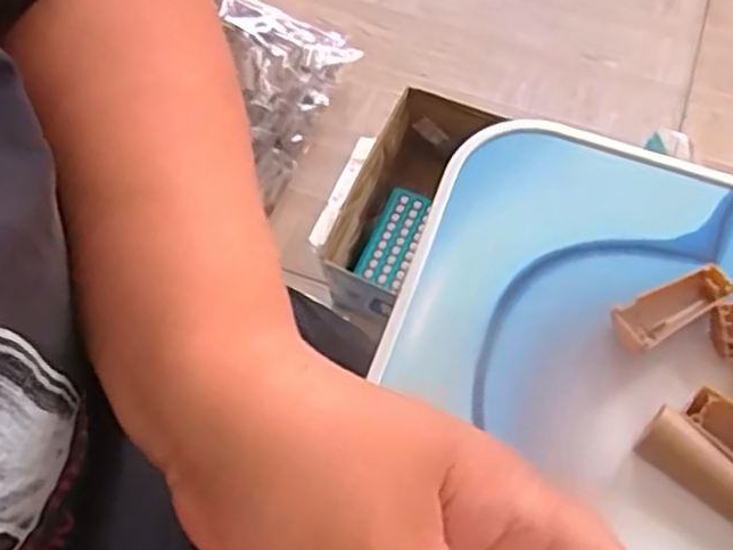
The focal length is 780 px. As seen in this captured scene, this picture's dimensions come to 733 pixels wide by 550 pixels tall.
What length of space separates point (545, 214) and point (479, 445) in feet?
0.537

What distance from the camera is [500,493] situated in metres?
0.201

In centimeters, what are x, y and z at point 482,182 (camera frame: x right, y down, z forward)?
(5.3, -4.3, 35.2)

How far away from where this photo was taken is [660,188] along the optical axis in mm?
333

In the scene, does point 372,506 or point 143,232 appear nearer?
point 372,506

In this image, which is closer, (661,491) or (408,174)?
(661,491)

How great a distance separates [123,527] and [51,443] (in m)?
0.065

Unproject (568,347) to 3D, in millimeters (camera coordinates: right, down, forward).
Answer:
(81, 28, 311)

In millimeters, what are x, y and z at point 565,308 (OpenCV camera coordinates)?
(81, 13, 315)

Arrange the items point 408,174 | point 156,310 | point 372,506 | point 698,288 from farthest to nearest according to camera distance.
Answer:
point 408,174 → point 698,288 → point 156,310 → point 372,506

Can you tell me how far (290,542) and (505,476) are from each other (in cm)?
5.6

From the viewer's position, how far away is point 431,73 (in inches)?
38.87

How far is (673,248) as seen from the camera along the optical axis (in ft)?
1.060

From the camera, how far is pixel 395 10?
3.386ft

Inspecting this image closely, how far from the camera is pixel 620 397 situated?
30.1 cm

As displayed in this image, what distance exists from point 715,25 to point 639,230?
81.7 cm

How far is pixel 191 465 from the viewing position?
0.206m

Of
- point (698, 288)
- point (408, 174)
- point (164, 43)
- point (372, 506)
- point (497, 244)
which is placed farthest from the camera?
point (408, 174)

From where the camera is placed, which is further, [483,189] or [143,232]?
[483,189]

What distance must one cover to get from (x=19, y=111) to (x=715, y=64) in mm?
977

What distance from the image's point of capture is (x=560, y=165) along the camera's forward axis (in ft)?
1.127

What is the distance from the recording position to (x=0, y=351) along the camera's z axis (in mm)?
196

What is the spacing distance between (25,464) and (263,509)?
6.8cm
